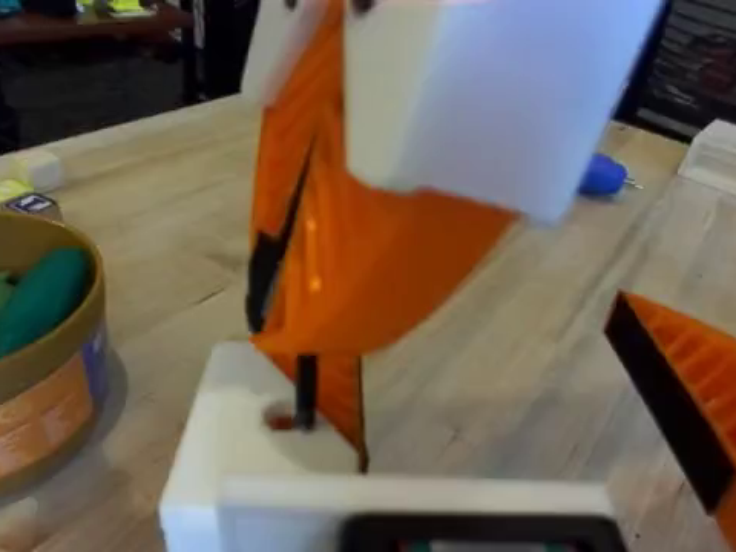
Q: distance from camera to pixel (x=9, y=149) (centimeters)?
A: 137.2
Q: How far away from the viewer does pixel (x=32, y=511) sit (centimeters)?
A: 27.4
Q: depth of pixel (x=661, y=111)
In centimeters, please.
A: 172.2
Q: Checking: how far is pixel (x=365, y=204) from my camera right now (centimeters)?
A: 10.2
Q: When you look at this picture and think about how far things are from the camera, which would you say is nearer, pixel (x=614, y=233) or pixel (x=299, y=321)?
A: pixel (x=299, y=321)
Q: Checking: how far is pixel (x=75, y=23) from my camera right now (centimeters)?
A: 134.0
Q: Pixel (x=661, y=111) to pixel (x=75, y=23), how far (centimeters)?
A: 164.5
